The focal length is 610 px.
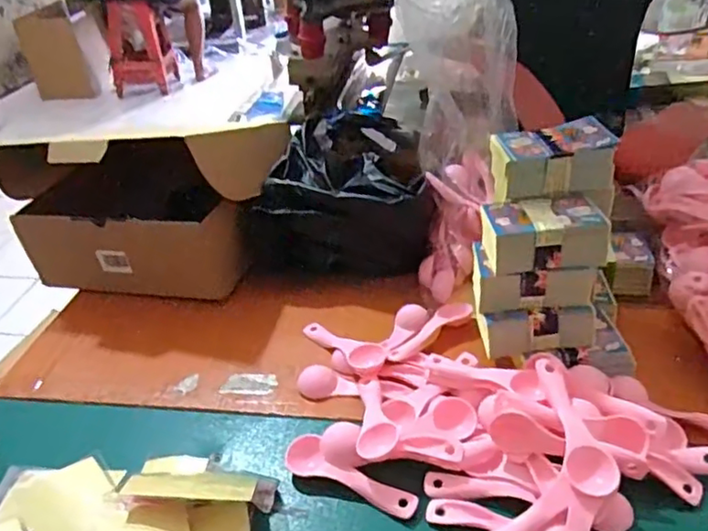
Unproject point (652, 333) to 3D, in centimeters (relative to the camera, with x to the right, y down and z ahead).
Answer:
(29.5, 6.7, 60.3)

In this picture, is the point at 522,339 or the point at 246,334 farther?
the point at 246,334

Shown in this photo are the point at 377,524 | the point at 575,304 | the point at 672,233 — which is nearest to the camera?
the point at 377,524

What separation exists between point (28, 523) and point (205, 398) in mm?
171

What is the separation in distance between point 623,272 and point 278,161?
1.328 ft

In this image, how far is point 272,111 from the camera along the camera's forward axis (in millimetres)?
867

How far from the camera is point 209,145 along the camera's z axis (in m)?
0.641

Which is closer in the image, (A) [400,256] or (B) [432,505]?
(B) [432,505]

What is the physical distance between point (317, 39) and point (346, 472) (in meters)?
0.578

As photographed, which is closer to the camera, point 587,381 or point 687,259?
point 587,381

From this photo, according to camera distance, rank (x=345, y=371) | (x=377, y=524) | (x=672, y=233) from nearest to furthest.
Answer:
(x=377, y=524)
(x=345, y=371)
(x=672, y=233)

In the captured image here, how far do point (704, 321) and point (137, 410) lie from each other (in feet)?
1.685

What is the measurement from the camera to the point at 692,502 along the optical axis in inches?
17.66

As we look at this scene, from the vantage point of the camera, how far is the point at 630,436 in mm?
455

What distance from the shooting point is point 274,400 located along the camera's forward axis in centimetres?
57.2

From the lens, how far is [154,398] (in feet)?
1.880

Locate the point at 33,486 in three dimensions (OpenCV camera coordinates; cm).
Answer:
(-25.5, 17.5, 48.5)

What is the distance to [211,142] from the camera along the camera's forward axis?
0.645 metres

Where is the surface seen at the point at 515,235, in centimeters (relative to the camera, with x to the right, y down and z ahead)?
(12.9, -2.4, 48.9)

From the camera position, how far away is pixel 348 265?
0.691 metres

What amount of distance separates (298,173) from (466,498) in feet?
1.402

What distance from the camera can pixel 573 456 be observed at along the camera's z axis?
436mm

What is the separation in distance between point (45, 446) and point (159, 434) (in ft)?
0.323
